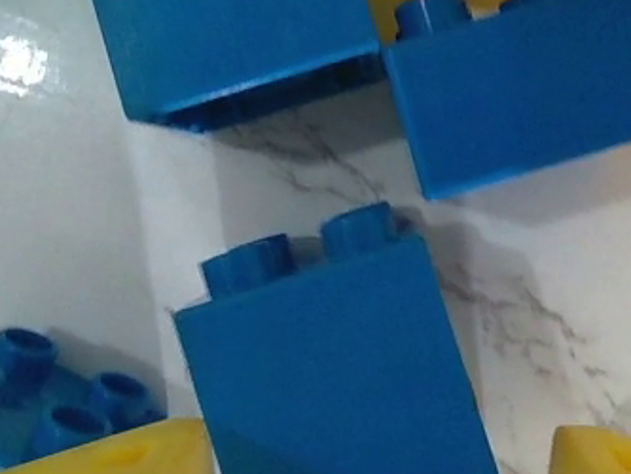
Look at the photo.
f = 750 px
The range from the camera to the surface at <533, 175> is 5 in.
Seen from the camera, of the surface at <90, 391> and the blue brick at pixel <342, 435> the further one is the surface at <90, 391>.
The straight-line distance between the blue brick at pixel <342, 435> and the surface at <533, 175> is 2 in.
Comparing how far the surface at <302, 165> and the surface at <279, 435> are from the camera, the nearer is the surface at <279, 435>.
Of the surface at <336, 304> and the surface at <580, 347>, the one in front from the camera's view is the surface at <336, 304>.
Measured in 3D, the distance from the surface at <90, 391> to the surface at <302, 165> is 2 in.
The z-distance from the camera to the surface at <215, 201> is 5 in.
